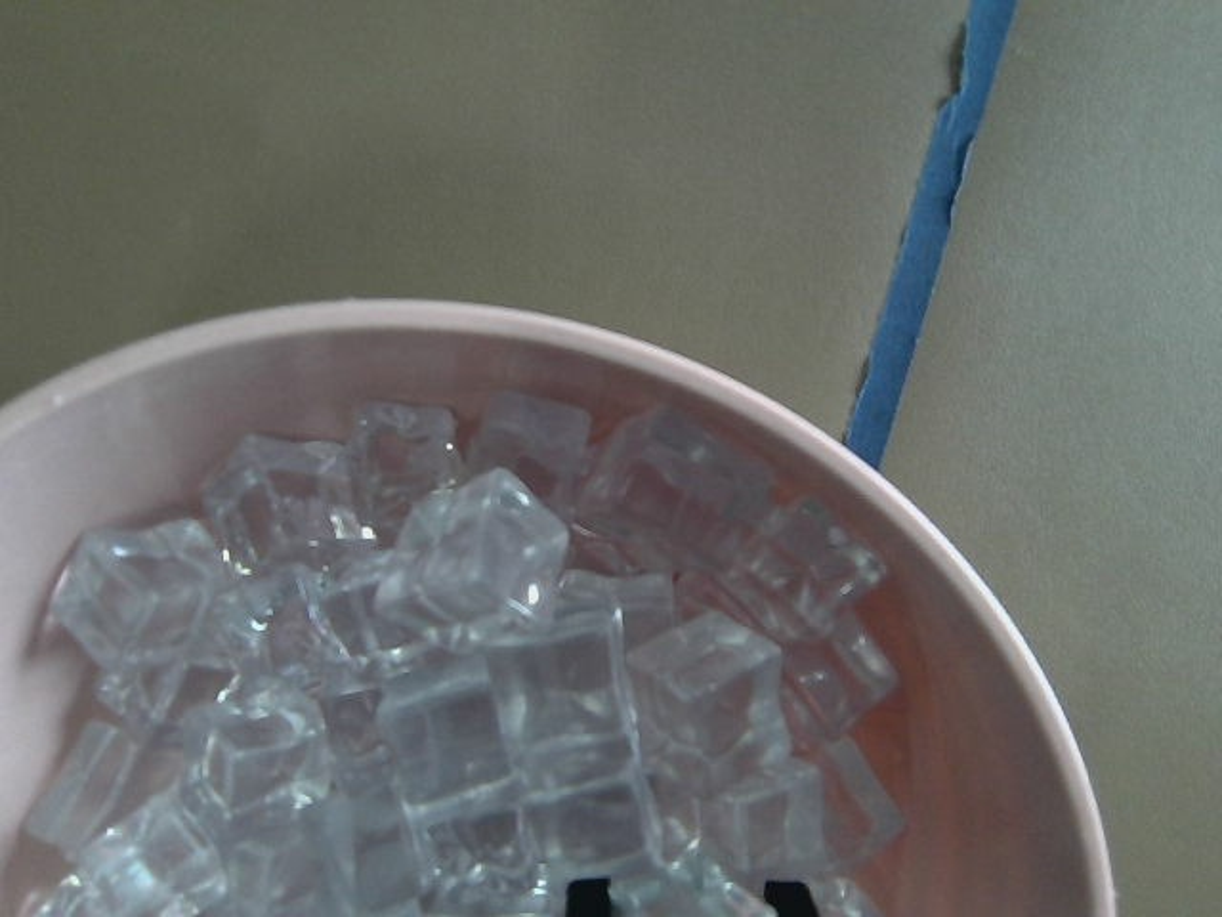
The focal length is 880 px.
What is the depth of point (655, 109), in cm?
20.4
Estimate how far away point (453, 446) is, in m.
0.171
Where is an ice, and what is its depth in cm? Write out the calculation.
Location: (405, 457)
Edge pixels: (352, 477), (461, 459)
Apparent size = √((461 − 352)² + (477 − 459)²) = 110 px
Actual size ≈ 2.1 cm
Distance = focal length × actual size ÷ apparent size = 880 × 2.1 ÷ 110 = 16.8 cm
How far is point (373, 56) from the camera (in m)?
0.203
